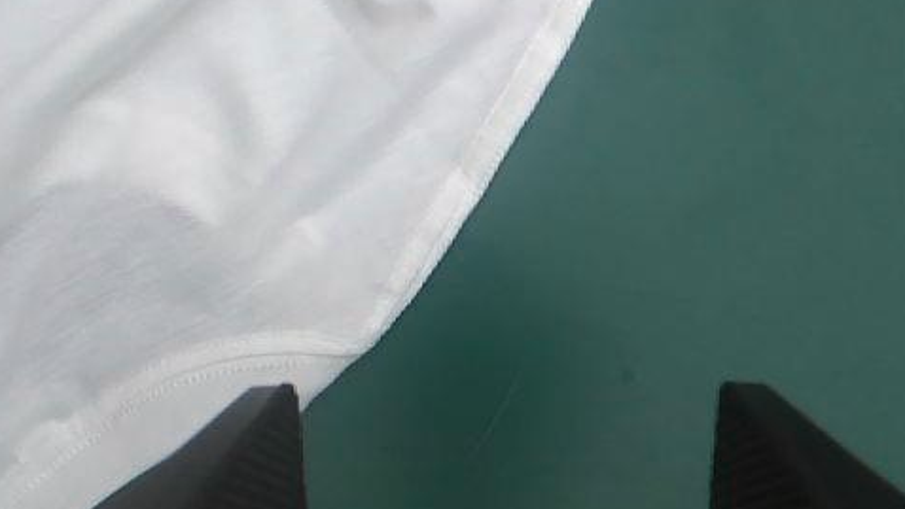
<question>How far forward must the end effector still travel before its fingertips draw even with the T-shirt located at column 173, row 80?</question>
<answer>6.6 in.</answer>
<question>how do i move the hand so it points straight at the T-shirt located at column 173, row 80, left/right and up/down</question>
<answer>Left 3.8 in, up 0.4 in.</answer>
